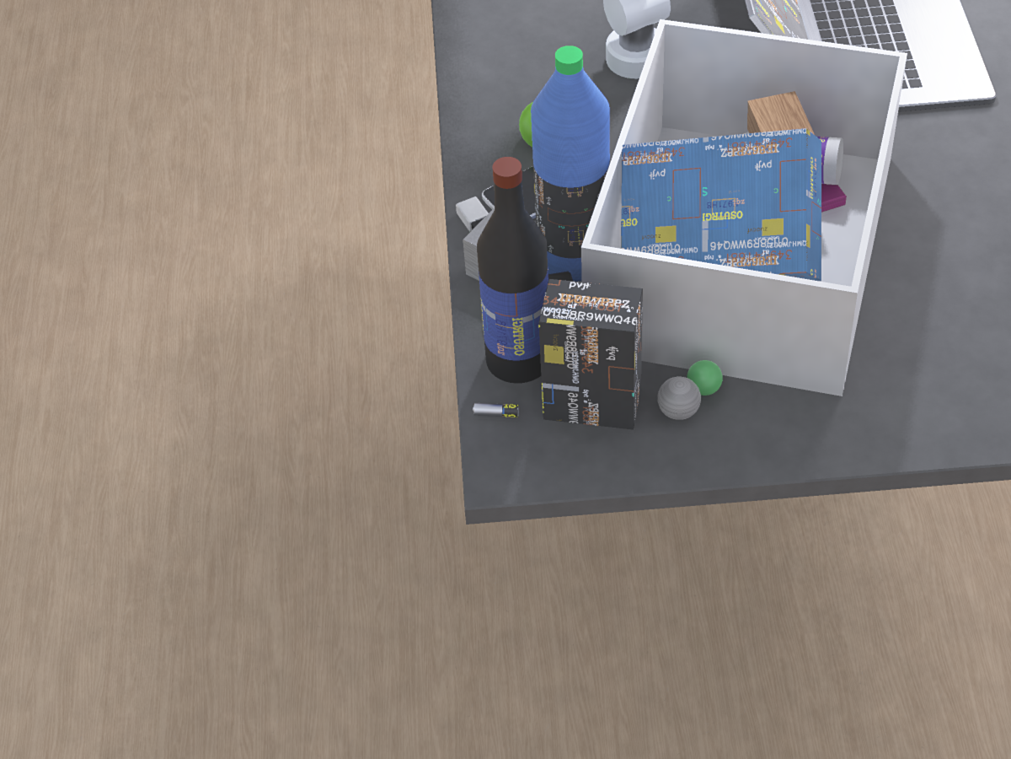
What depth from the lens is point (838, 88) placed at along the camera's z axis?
2223 mm

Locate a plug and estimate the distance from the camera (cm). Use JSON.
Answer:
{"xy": [471, 212], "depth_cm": 224.1}

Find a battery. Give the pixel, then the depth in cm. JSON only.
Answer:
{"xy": [495, 410], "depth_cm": 204.2}

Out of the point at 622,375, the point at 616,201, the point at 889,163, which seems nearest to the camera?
the point at 622,375

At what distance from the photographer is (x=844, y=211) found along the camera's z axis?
223.4 centimetres

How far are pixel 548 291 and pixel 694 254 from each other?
0.190 meters

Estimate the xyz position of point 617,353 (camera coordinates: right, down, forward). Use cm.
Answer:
(11.9, -2.7, 193.7)

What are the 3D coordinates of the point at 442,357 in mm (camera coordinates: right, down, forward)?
(-110, -38, 3194)

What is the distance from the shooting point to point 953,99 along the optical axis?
7.691 feet

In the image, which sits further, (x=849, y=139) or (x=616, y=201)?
(x=849, y=139)

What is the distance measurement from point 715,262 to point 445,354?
1230 millimetres

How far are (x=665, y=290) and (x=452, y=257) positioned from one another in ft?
1.087

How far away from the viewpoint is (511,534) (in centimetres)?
294.1

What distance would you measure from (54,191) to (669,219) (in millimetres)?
1817

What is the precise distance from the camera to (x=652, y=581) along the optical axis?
2870 mm

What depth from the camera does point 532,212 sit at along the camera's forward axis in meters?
2.251

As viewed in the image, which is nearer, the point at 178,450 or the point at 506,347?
the point at 506,347

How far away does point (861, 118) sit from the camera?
2.249 meters

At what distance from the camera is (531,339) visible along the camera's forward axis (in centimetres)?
203.1
